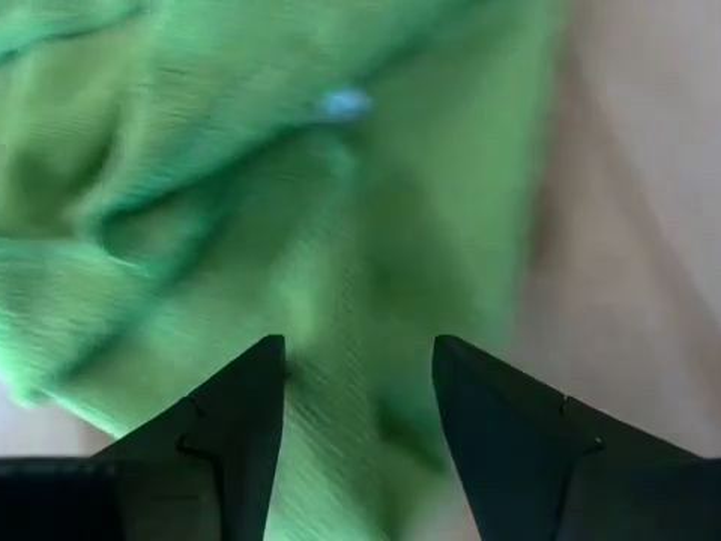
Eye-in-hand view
[request] Camera distance of the spot at (224,316)? Give it in centimetres. No need to be exact. Leave out the unit.
[reply] 14
[request] The spot at (451,392) is how far from the camera? Give it in centimetres. No need to be exact. Leave out the unit.
[reply] 10
[request] closer one? the spot at (259,487) / the spot at (538,323)
[reply] spot at (259,487)
[request] How far is the spot at (664,78) located from the spot at (244,239)? Give it in centimetres. No need to be exact. Leave out the unit.
[reply] 13
